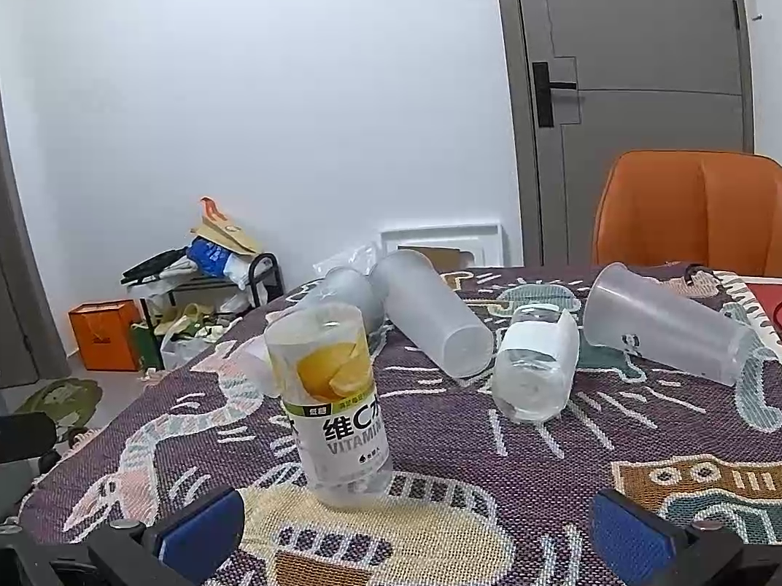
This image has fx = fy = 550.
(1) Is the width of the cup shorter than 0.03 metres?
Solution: No.
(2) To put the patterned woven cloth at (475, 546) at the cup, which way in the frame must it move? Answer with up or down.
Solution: Up.
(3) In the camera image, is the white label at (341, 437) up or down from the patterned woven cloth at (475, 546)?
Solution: Up.
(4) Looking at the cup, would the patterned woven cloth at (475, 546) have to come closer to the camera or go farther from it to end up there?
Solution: Farther.
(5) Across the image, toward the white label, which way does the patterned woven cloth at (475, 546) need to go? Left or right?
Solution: Left.
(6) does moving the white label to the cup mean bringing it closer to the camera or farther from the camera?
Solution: Farther.
